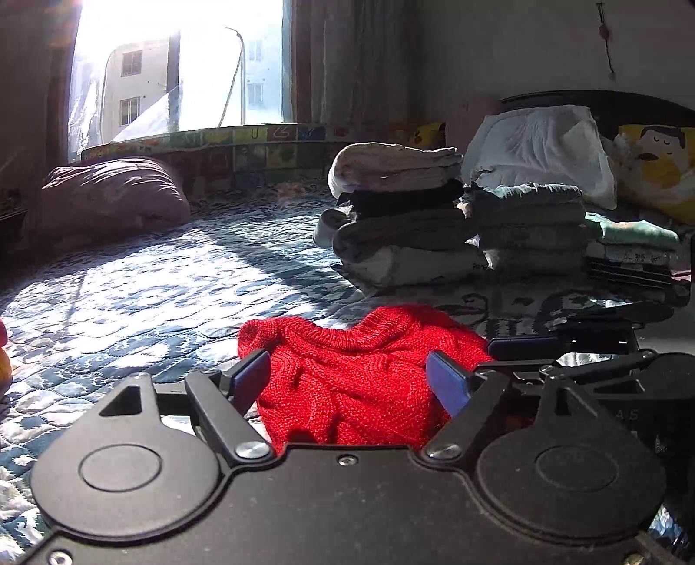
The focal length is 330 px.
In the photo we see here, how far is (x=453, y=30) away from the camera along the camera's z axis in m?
1.412

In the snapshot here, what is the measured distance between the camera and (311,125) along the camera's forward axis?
64.55 inches

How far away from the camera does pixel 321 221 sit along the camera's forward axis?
491 millimetres

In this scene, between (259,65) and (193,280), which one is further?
(259,65)

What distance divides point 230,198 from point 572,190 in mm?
1519

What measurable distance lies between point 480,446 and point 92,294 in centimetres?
67.0

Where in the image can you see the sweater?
(356, 383)

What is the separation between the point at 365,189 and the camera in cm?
49.9

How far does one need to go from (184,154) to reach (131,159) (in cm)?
33.5

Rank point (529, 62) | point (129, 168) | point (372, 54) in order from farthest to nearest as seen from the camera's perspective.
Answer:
point (372, 54)
point (529, 62)
point (129, 168)

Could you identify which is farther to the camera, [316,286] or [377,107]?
[377,107]

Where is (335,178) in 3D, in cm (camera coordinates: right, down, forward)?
(-2.1, -15.8, 48.6)

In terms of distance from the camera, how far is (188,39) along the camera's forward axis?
1.258 m

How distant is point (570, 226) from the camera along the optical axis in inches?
19.92

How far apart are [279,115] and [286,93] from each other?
13.9 centimetres

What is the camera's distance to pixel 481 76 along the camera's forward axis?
54.14 inches

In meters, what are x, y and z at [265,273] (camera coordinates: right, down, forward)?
(-0.146, -0.013, 0.550)

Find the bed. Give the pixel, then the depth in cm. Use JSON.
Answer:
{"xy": [143, 296], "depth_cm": 46.4}

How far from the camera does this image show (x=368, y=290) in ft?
1.554
